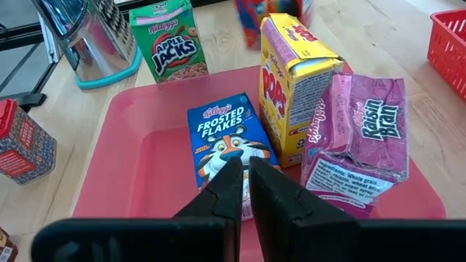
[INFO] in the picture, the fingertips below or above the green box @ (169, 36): below
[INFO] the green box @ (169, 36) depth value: 298 millimetres
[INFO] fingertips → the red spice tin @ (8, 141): 282 millimetres
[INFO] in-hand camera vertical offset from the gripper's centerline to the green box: 47 millimetres up
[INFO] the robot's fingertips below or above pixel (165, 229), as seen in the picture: above
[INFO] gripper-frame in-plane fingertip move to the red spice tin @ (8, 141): 235 millimetres left and 56 millimetres down
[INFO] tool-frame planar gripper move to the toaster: 207 millimetres left and 57 millimetres up
